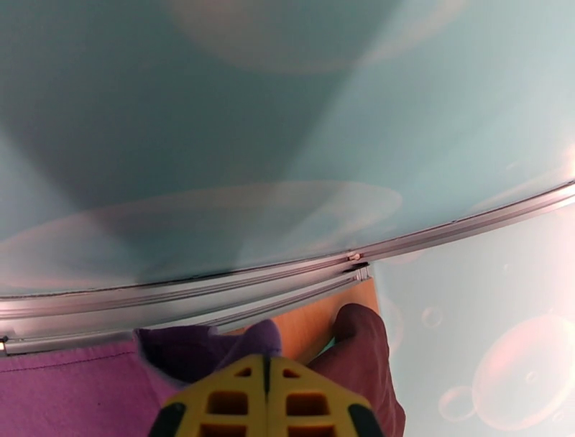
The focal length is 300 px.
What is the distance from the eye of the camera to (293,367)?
0.262 ft

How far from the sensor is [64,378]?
0.609ft

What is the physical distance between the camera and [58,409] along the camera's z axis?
169mm

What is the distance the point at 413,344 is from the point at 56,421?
0.65 m

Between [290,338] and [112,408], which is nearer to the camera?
[112,408]

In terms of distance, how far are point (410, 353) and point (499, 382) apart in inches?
9.26

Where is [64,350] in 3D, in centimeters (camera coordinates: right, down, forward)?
(-18.7, 11.7, 20.5)

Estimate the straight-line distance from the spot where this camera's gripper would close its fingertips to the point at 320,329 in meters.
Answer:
0.37

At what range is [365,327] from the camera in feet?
1.29

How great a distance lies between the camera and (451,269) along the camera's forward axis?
51.2 centimetres

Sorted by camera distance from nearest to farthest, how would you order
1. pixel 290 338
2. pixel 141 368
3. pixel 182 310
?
pixel 141 368, pixel 182 310, pixel 290 338

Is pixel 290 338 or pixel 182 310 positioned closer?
pixel 182 310

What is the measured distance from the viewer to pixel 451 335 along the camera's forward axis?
50.1 cm

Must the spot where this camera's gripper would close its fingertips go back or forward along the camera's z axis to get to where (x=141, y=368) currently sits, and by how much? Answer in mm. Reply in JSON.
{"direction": "forward", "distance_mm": 151}

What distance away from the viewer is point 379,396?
381 mm

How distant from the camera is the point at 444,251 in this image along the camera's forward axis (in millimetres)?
523

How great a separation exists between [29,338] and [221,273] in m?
0.26

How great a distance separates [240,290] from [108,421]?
0.818ft

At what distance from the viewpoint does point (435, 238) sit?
0.51 meters

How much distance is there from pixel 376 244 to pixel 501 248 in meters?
0.27

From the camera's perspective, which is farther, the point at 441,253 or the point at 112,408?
the point at 441,253

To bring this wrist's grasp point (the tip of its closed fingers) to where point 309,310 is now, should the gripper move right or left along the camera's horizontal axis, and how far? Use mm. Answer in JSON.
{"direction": "right", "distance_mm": 55}

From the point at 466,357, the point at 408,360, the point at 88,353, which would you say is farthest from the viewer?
the point at 408,360

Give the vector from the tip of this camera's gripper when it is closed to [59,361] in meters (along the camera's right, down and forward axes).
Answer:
(-0.187, 0.075, 0.100)

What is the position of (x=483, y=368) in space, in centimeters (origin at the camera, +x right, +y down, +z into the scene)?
(44.3, 30.4, 43.7)

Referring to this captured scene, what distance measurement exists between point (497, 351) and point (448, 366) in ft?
0.39

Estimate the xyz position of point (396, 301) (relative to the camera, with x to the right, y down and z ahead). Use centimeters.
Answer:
(27.3, 17.2, 59.2)
